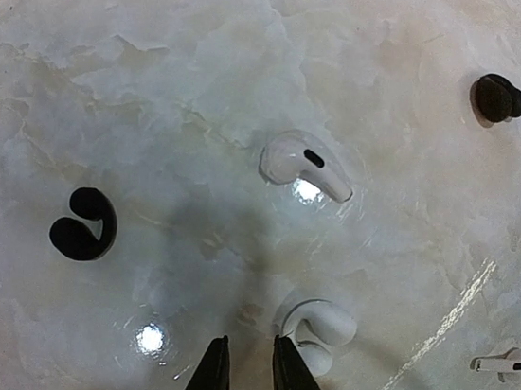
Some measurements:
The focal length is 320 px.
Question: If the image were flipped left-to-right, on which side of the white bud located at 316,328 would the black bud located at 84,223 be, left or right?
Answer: Right.

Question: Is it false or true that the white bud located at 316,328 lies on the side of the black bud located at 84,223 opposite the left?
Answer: True.

